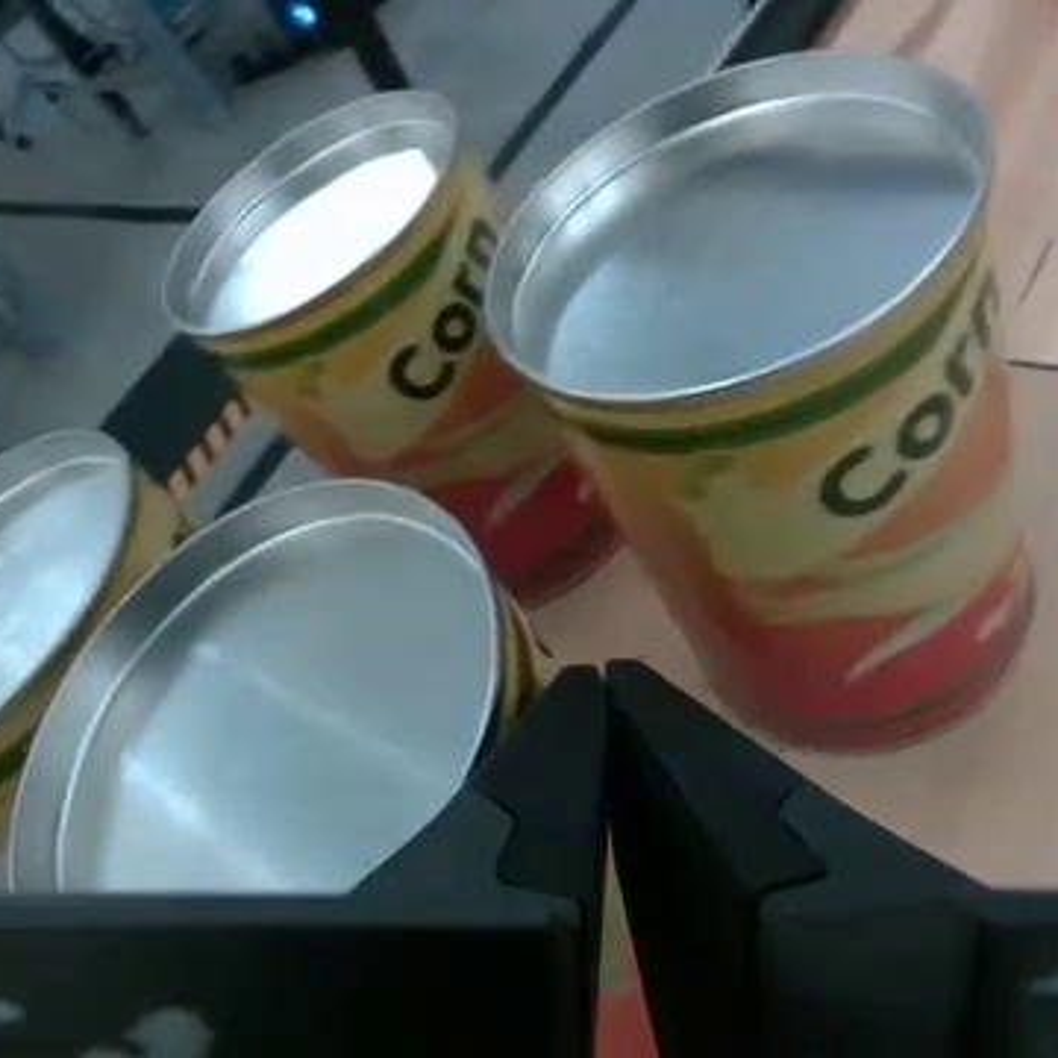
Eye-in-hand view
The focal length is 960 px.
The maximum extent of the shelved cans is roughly 5 inches.
